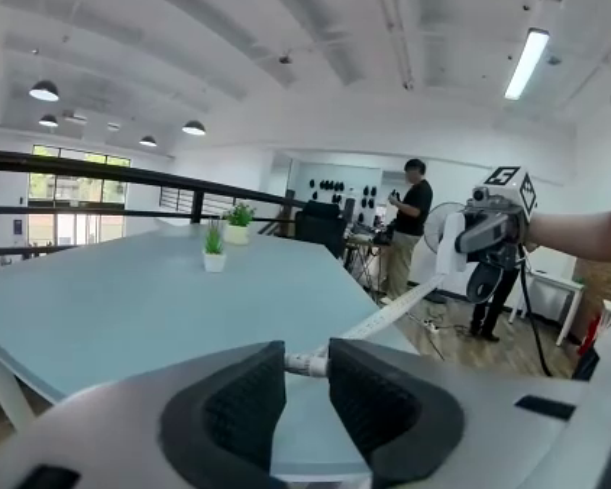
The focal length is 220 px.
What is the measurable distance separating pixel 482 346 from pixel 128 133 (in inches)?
335.38

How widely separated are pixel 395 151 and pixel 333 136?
1.235 meters

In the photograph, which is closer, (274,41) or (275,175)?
(274,41)

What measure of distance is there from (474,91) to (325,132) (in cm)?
288.3

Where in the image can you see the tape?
(400,310)

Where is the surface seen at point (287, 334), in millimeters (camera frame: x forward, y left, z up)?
(330, 28, -143)

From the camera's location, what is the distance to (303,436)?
161 millimetres

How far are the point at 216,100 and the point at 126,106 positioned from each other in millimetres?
2491

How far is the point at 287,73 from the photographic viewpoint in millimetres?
3793

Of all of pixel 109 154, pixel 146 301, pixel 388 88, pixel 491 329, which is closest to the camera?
pixel 146 301

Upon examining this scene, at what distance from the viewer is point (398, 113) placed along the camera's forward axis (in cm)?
339.8

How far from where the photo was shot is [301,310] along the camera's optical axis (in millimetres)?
424

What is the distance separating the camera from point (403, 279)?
2515 mm

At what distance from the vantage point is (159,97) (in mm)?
4131

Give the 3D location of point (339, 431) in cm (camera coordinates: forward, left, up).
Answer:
(17.0, -3.2, -17.7)

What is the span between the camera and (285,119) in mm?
4358

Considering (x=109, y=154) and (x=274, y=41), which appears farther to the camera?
(x=109, y=154)

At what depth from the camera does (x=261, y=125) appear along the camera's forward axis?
4.627 meters
